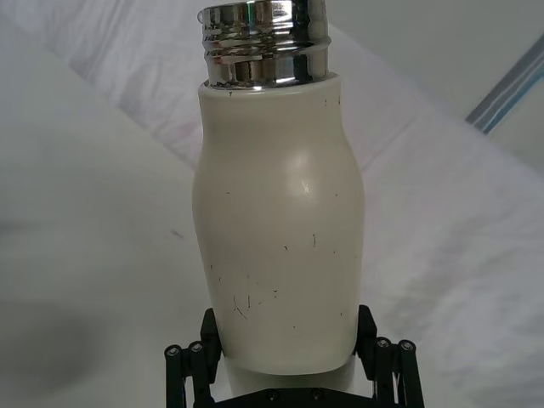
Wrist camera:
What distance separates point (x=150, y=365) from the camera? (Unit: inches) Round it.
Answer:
Somewhere near 10 in.
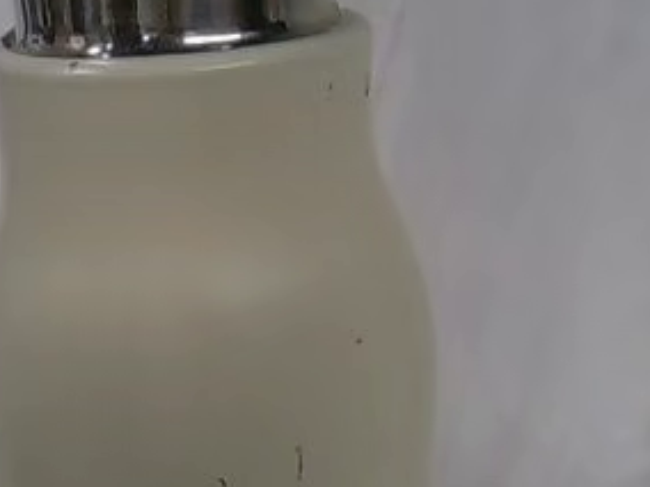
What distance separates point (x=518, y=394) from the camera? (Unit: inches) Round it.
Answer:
Somewhere near 21 in.
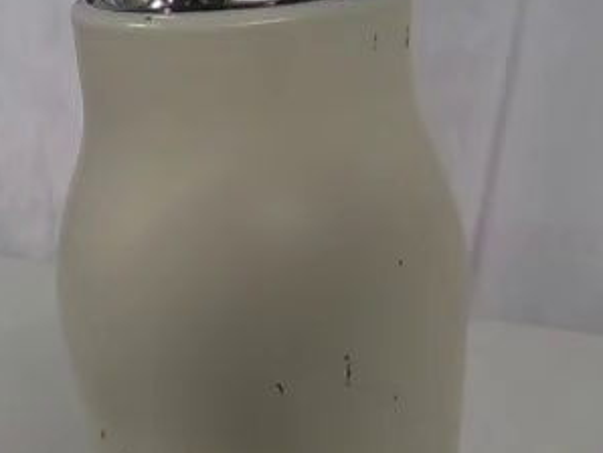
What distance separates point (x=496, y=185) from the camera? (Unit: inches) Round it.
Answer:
Somewhere near 19 in.
